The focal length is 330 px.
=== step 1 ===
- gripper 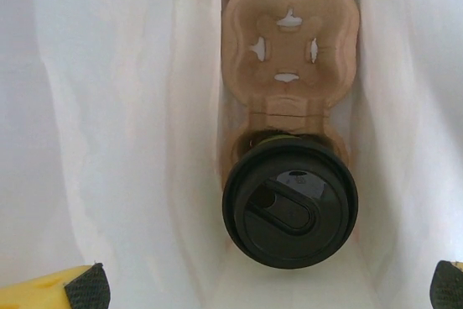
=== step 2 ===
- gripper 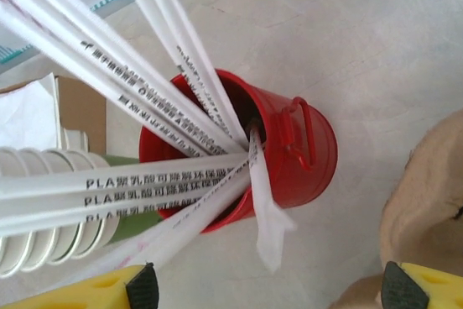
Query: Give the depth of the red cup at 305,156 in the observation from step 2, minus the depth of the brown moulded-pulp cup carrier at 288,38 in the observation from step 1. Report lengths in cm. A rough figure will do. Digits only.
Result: -10
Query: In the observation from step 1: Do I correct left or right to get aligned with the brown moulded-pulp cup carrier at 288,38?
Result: right
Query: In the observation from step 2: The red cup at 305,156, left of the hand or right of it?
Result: right
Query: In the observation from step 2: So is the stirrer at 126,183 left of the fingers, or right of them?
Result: left
